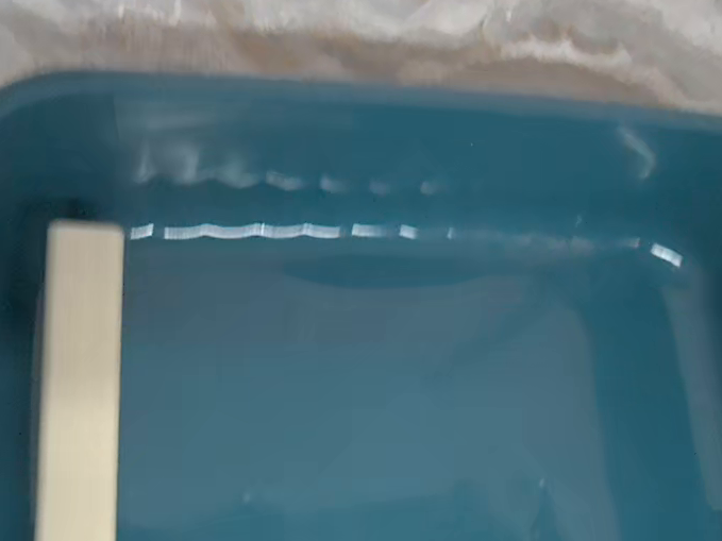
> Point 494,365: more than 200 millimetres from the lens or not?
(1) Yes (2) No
1
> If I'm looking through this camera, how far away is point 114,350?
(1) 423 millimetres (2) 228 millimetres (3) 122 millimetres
2
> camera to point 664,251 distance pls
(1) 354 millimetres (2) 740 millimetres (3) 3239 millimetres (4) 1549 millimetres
1
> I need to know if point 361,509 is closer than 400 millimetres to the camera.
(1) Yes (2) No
1
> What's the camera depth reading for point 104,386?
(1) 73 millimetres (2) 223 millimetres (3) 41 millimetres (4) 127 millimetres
2
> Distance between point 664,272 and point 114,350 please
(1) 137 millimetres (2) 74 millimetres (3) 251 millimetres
3
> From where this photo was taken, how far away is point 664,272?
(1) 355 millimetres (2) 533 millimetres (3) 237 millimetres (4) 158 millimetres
1
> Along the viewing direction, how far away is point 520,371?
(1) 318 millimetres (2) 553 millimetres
1
